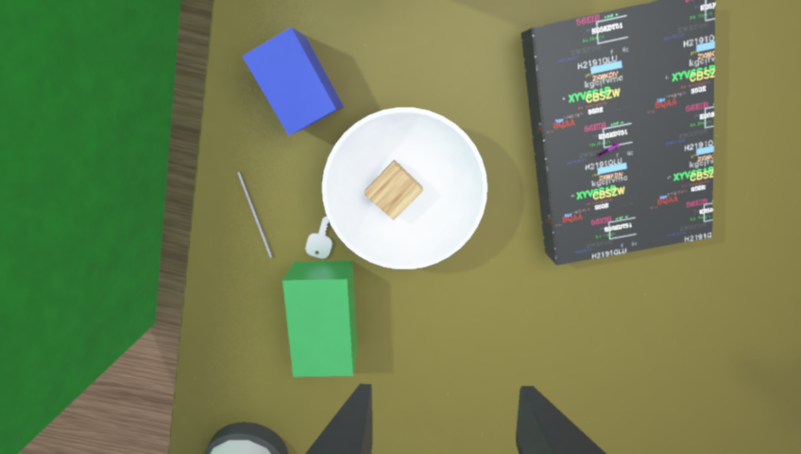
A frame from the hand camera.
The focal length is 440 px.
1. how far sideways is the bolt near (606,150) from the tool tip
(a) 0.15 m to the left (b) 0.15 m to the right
(b)
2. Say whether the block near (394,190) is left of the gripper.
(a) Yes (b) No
(a)
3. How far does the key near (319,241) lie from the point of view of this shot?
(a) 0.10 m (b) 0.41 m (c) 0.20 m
(b)
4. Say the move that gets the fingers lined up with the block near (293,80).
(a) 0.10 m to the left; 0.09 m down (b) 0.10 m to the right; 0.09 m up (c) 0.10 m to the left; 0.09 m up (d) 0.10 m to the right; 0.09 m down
(c)
